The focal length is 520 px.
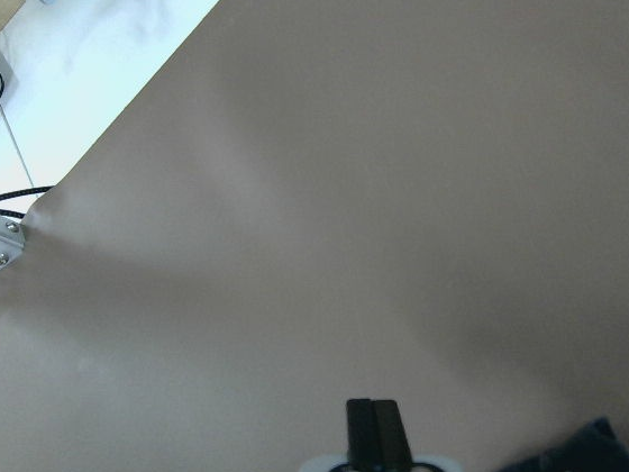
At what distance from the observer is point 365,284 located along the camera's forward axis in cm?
26.0

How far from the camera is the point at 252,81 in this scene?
0.410 m

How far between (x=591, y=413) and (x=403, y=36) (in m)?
0.255

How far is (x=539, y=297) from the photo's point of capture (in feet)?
0.685

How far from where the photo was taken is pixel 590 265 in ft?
0.668

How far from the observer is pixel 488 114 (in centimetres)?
26.9

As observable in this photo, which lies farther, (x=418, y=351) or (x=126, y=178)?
(x=126, y=178)

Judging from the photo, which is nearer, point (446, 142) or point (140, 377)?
point (446, 142)

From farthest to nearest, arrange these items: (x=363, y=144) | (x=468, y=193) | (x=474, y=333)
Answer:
(x=363, y=144) > (x=468, y=193) > (x=474, y=333)

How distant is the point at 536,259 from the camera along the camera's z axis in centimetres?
21.7

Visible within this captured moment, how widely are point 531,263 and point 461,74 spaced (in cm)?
12.9

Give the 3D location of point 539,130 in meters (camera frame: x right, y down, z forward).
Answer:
(0.108, -0.050, 0.246)

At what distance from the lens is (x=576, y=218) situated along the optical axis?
0.709 feet

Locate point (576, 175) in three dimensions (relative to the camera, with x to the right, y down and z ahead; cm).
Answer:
(11.5, -2.6, 22.5)

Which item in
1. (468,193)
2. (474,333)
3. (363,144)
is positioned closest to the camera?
(474,333)

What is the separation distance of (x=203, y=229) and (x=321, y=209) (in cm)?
9.5

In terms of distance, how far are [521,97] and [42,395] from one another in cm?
35.3

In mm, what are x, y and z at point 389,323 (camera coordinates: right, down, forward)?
(35, 41, 242)

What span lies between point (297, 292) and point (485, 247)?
103mm

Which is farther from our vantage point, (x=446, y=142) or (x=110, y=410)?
(x=110, y=410)

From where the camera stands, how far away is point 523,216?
230 mm

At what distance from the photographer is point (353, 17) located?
382 mm
